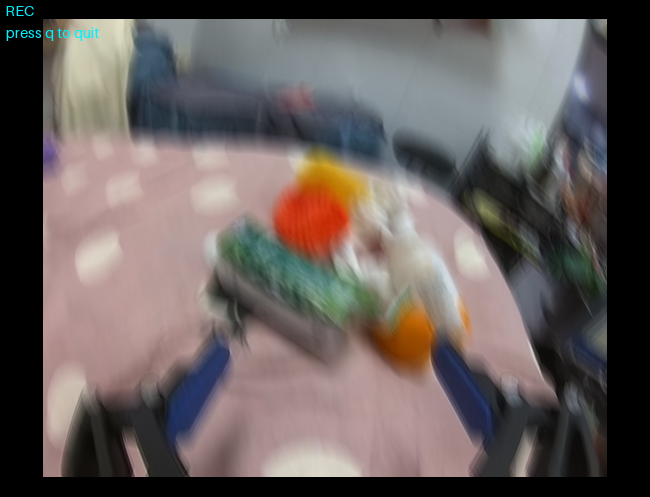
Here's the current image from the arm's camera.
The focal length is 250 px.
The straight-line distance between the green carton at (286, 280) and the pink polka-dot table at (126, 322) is 0.154 meters.
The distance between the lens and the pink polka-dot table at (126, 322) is 0.163 meters.
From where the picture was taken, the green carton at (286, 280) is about 0.171 meters away.
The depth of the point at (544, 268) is 2.646 meters.
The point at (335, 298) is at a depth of 0.165 meters.
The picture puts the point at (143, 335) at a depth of 0.155 meters.
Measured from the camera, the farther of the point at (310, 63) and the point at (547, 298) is the point at (547, 298).
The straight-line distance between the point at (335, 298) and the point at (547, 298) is 3.260 meters.
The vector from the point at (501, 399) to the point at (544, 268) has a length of 4.092 meters.
